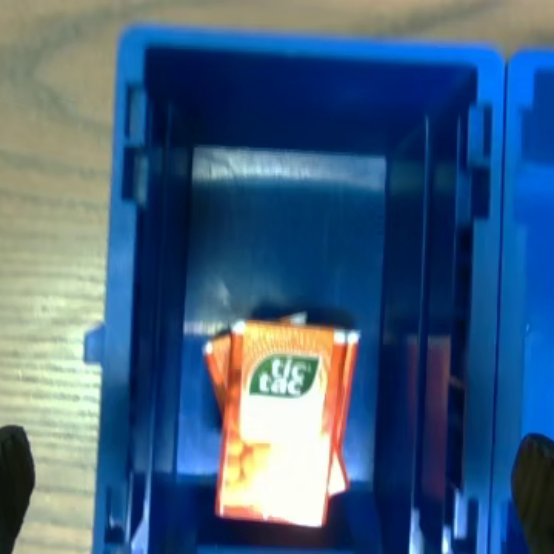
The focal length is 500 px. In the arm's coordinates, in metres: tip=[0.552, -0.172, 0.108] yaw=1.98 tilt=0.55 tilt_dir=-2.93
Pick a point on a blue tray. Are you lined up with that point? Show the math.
Blue tray: at (325, 166)
Spot straight below the gripper: (252, 407)
Offset right in the image ≈ 0.030 m
Offset up in the image ≈ 0.089 m
Image right, in the arm's axes = (cos(yaw), sin(yaw)) = (cos(1.98), sin(1.98)) = (-0.398, 0.917)
Image up, in the arm's axes = (-sin(yaw), cos(yaw)) = (-0.917, -0.398)
Move = offset right * image right + offset up * image up = 0.030 * (-0.398, 0.917) + 0.089 * (-0.917, -0.398) = (-0.094, -0.008) m
Target = tip + move = (0.552, -0.172) + (-0.094, -0.008) = (0.458, -0.180) m
Length of the move = sqrt((-0.094)^2 + (-0.008)^2) = 0.094 m
Lined up (within 0.02 m)? 0.094 >= 0.02, so no
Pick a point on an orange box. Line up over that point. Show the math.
Orange box: at (288, 356)
Spot straight below the gripper: (252, 407)
Offset right in the image ≈ 0.011 m
Offset up in the image ≈ 0.016 m
Image right, in the arm's axes = (cos(yaw), sin(yaw)) = (cos(1.98), sin(1.98)) = (-0.398, 0.917)
Image up, in the arm's axes = (-sin(yaw), cos(yaw)) = (-0.917, -0.398)
Move = offset right * image right + offset up * image up = 0.011 * (-0.398, 0.917) + 0.016 * (-0.917, -0.398) = (-0.019, 0.004) m
Target = tip + move = (0.552, -0.172) + (-0.019, 0.004) = (0.533, -0.168) m
Length of the move = sqrt((-0.019)^2 + 0.004^2) = 0.019 m
Lined up to begin with (within 0.02 m)? 0.019 < 0.02, so yes
